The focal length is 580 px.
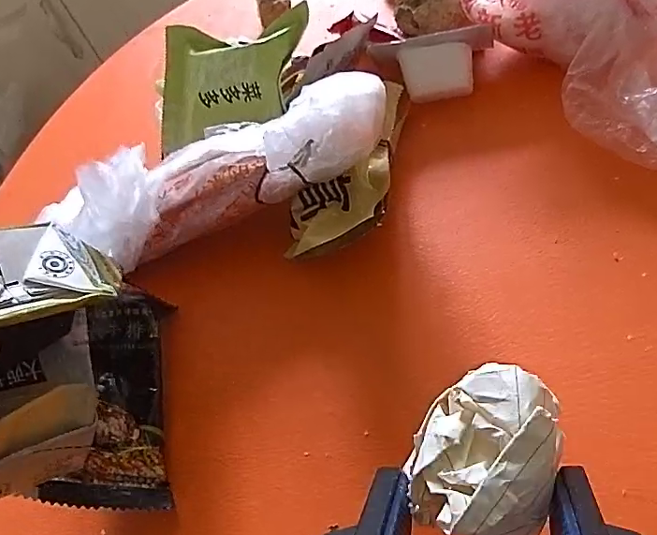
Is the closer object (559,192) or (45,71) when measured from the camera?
(559,192)

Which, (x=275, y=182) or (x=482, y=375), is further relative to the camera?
(x=275, y=182)

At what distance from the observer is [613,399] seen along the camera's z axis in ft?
0.459

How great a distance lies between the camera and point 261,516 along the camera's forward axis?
0.160m

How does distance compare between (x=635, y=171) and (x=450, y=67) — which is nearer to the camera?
(x=635, y=171)

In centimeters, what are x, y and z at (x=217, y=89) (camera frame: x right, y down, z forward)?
(-4.7, -7.2, 22.4)

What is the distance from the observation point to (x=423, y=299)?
181mm

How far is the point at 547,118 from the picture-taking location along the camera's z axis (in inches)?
8.15

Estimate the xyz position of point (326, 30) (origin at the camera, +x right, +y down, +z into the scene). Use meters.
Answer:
(-0.007, -0.131, 0.301)

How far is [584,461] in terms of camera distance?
0.439ft

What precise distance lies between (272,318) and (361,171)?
0.058 m

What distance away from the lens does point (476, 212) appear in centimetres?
19.3

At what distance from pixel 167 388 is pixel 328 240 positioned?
7.9 centimetres

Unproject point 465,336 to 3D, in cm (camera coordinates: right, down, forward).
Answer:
(4.1, 2.1, 16.8)

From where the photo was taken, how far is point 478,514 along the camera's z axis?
0.098m

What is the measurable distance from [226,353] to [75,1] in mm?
961

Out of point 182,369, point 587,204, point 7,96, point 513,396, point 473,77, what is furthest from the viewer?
point 7,96

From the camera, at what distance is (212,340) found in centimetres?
20.4

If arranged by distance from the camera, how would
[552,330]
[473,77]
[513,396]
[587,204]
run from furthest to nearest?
[473,77] > [587,204] > [552,330] > [513,396]

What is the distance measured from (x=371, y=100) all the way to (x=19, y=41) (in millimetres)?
1033

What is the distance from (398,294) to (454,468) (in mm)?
86

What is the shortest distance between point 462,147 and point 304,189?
65 mm

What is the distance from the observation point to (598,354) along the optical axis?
0.488 ft
